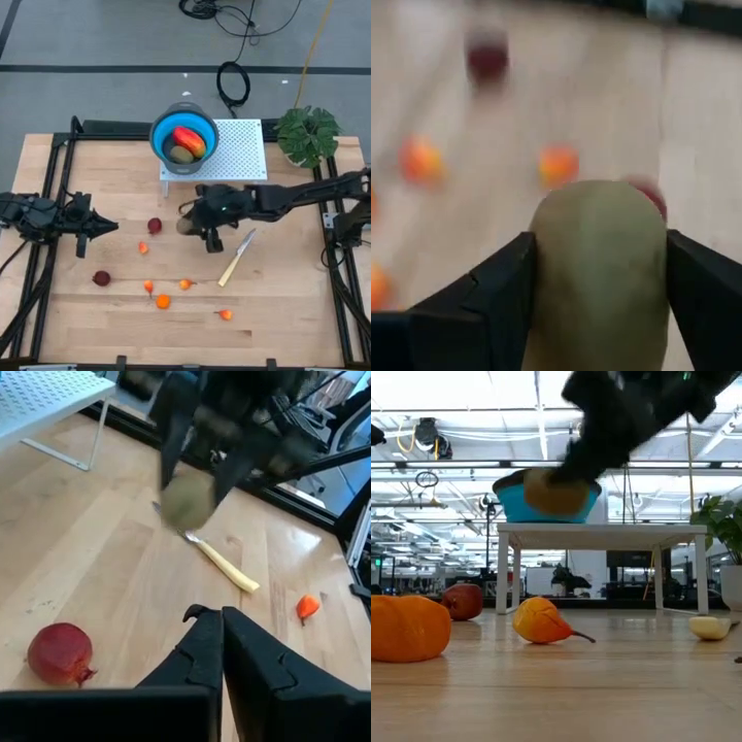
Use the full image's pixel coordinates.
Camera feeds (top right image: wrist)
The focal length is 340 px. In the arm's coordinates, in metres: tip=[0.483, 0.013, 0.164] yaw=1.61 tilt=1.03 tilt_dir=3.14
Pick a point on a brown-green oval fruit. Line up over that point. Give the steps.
Brown-green oval fruit: pixel (598, 270)
Spot straight below the gripper: (597, 244)
Error right in the image ≈ -0.003 m
Error up in the image ≈ -0.015 m
Image right, in the arm's axes = (cos(yaw), sin(yaw)) = (cos(1.61), sin(1.61)) = (-0.039, 0.999)
Image up, in the arm's axes = (-sin(yaw), cos(yaw)) = (-0.999, -0.039)
Move = error right × image right + error up × image up = -0.003 × (-0.039, 0.999) + (-0.015) × (-0.999, -0.039) = (0.015, -0.002) m
Goal = tip + move = (0.483, 0.013) + (0.015, -0.002) = (0.498, 0.011) m
Length of the move = √(0.015² + (-0.002)²) = 0.015 m
Already lined up (within 0.02 m)? 0.015 < 0.02, so yes
